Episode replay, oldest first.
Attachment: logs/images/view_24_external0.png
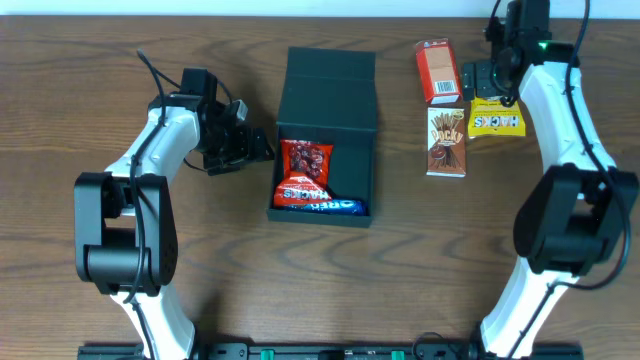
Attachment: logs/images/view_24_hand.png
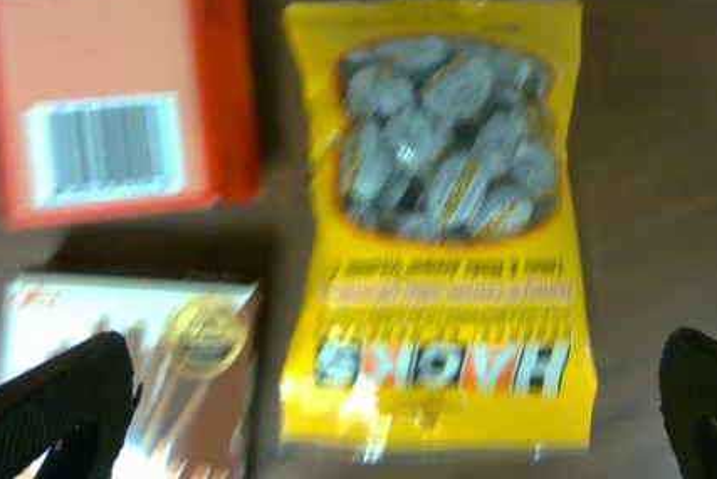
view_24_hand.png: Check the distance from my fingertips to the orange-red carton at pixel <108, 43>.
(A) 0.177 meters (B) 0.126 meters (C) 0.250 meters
(B) 0.126 meters
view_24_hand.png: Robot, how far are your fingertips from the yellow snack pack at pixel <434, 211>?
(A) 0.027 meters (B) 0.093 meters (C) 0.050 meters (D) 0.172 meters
(B) 0.093 meters
